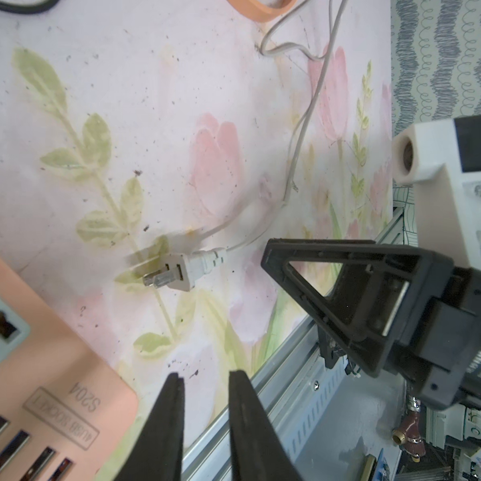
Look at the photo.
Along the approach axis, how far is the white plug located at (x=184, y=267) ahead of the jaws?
About 6 cm, forward only.
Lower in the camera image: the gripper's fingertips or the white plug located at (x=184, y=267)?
The gripper's fingertips are lower in the camera image.
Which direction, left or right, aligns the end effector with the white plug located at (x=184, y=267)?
Hmm, left.
